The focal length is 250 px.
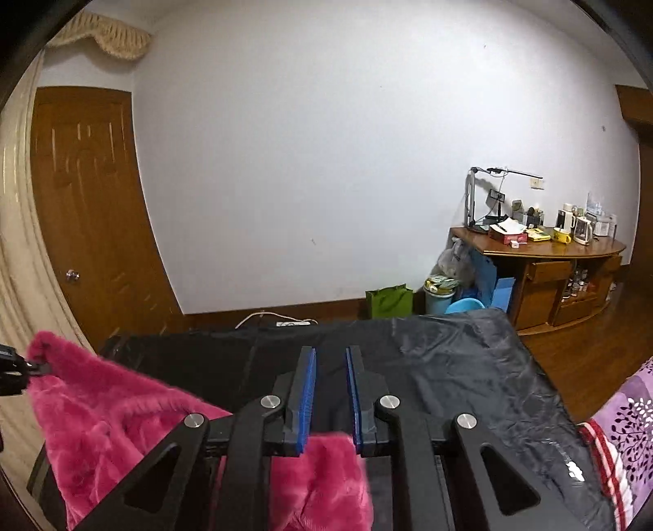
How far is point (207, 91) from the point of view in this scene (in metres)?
1.135

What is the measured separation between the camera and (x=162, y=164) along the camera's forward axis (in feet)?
4.431

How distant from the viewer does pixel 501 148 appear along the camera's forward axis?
1.229 m

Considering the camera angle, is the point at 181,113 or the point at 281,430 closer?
the point at 281,430

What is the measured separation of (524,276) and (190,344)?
1.632 meters

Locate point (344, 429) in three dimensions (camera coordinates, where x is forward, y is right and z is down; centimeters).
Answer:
(37.3, 2.7, 23.4)

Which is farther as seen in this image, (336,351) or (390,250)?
(390,250)

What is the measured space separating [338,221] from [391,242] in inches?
14.80

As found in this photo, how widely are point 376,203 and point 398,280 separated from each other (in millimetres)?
571

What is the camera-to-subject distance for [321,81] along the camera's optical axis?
3.737 ft

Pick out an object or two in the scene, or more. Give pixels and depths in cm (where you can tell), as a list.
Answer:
- power strip (294, 323)
- cluttered wooden cabinet (543, 261)
- wooden door (89, 204)
- green bag (388, 301): 167.0 cm
- purple floral quilt (624, 416)
- black sheet (449, 367)

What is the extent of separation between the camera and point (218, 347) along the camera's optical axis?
584 mm

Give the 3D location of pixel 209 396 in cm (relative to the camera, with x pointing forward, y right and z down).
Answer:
(45.8, -25.2, 22.7)

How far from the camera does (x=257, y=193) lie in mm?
1468

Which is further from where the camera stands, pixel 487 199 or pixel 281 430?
pixel 487 199

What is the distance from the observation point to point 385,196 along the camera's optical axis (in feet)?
4.850

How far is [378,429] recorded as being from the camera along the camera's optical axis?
0.076 meters

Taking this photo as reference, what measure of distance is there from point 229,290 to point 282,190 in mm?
821
